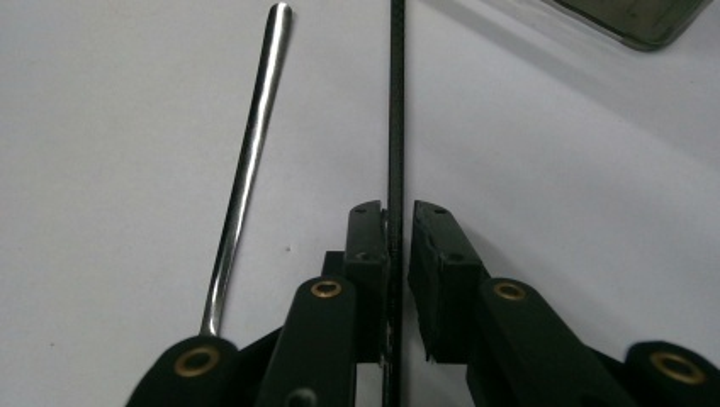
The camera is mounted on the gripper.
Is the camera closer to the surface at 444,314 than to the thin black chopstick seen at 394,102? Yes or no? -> Yes.
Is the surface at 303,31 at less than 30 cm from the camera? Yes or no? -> Yes.
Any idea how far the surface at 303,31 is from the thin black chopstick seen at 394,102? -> 53 mm.
